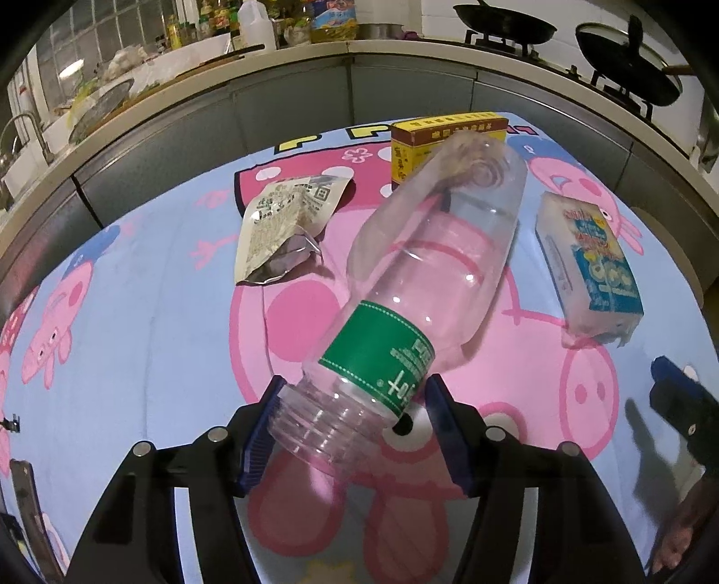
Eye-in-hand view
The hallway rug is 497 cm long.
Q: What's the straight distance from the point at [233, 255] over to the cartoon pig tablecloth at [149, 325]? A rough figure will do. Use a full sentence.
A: The distance of the point at [233, 255] from the cartoon pig tablecloth at [149, 325] is about 8 cm.
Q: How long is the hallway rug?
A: The hallway rug is 497 cm long.
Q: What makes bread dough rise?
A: Yeast
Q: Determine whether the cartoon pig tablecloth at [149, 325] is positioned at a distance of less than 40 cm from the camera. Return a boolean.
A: True
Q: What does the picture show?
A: A black gripper is around an empty clear plastic bottle with a green label, above a cartoon pig tablecloth with a yellow box, a crumpled packet and a blue-and-white package on it.
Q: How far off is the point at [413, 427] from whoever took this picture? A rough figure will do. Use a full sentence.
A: Looking through the camera, the point at [413, 427] is about 11 cm away.
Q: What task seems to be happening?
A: Picking up an empty plastic bottle
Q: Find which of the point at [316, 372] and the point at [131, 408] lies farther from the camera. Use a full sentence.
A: Of the point at [316, 372] and the point at [131, 408], the more distant from the viewpoint is the point at [131, 408].
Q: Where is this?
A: At a table in a kitchen
